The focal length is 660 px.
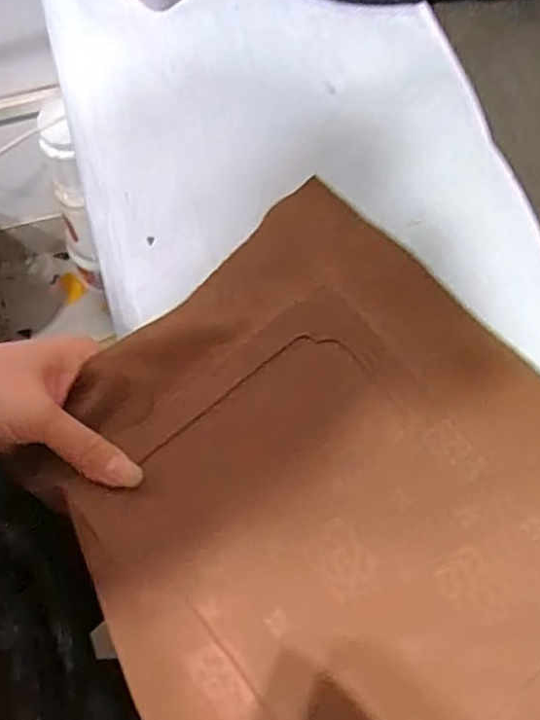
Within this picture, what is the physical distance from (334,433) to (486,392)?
9.0 cm

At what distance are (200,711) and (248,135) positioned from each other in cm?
33.9

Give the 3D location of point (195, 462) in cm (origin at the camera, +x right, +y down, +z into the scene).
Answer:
(-4.2, 5.4, 35.1)

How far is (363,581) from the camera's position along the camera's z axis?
35.1 centimetres

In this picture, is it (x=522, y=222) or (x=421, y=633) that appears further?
(x=522, y=222)

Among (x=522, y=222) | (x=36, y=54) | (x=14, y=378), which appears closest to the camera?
(x=14, y=378)

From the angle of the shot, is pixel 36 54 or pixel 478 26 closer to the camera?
pixel 478 26

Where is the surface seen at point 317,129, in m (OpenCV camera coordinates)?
(0.029, -0.153, 0.432)

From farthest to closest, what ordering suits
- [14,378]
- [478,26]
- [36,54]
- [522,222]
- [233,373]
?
1. [36,54]
2. [478,26]
3. [522,222]
4. [233,373]
5. [14,378]

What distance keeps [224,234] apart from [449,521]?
20.8 cm

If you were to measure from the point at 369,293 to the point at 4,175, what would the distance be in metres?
0.656

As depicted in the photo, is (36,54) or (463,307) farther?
(36,54)

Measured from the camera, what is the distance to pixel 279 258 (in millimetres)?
399

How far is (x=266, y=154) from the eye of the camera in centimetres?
42.8

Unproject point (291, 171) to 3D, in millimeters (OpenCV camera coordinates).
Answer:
(12, -123, 425)

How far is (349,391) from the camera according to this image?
37.1 cm

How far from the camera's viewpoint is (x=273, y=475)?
35.6 centimetres

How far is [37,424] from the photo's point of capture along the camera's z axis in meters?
0.317

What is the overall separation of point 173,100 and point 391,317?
0.213 metres

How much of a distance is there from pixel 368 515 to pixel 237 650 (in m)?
0.095

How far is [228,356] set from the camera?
37.0 centimetres

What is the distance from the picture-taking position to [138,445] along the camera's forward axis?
34.7 cm

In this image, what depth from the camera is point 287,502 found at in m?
0.355
